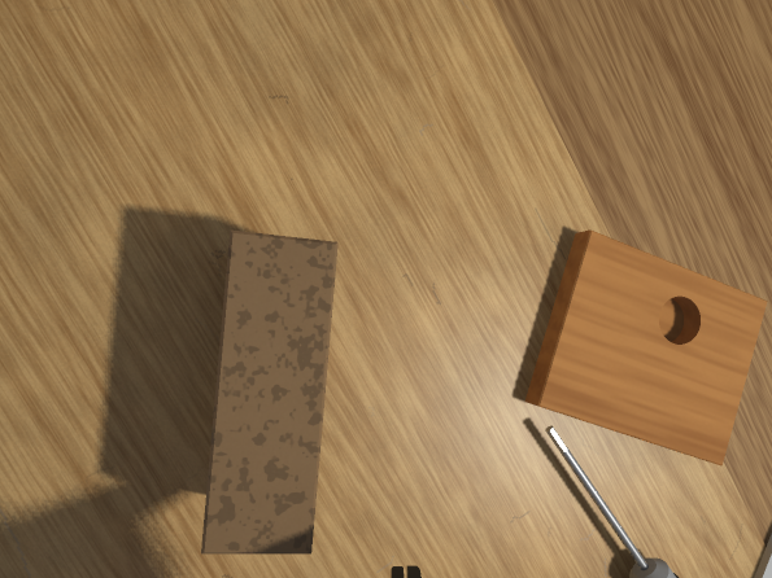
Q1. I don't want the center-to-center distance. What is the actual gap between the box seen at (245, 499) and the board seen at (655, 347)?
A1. 0.08 metres

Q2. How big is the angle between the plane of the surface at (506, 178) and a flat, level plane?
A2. 0°

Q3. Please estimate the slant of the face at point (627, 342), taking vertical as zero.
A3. 90°

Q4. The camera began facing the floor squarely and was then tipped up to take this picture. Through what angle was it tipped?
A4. 15°

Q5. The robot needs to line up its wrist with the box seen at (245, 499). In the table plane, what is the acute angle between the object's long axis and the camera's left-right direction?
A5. 85°

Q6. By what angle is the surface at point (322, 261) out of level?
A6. 0°

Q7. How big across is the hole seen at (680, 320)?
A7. 0.02 metres

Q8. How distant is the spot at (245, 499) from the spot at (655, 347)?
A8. 0.16 metres

